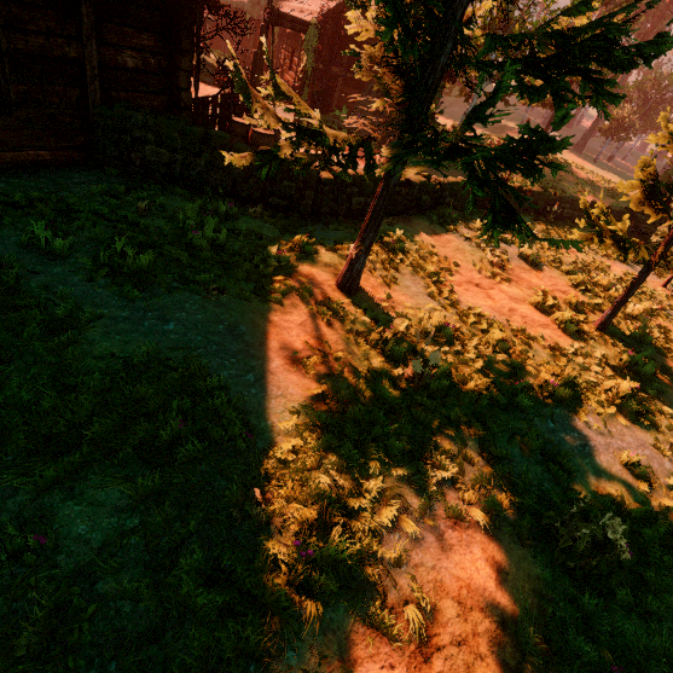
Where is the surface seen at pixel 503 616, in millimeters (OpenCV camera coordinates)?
(1588, 2656, 3716)

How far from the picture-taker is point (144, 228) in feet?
21.6

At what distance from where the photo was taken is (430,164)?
3.67 m

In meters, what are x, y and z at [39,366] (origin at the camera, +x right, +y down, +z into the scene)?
(-3.00, 0.30, 3.96)

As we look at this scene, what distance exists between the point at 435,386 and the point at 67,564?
4.41 meters

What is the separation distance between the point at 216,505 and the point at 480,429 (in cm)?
352

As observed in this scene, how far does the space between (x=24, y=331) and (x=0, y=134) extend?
478 cm

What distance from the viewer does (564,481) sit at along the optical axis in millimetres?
5199

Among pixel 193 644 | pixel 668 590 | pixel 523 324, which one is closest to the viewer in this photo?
pixel 193 644

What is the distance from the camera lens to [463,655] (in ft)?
11.1

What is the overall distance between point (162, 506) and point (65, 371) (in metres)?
1.86

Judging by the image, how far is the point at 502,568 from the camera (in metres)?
4.05

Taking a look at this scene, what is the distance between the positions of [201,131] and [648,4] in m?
7.13

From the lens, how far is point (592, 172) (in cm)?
2956

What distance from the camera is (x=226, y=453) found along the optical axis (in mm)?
3954

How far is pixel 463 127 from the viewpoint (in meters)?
3.91

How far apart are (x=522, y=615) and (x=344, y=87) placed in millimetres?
23739

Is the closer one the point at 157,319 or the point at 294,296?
the point at 157,319

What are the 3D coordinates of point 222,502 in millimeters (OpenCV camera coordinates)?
(-1011, 1474, 3509)

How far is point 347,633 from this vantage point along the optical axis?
3.17m

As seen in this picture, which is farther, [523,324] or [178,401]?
[523,324]

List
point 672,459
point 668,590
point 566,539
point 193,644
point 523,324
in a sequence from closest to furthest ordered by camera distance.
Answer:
point 193,644 → point 566,539 → point 668,590 → point 672,459 → point 523,324

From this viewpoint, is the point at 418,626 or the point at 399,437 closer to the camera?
the point at 418,626
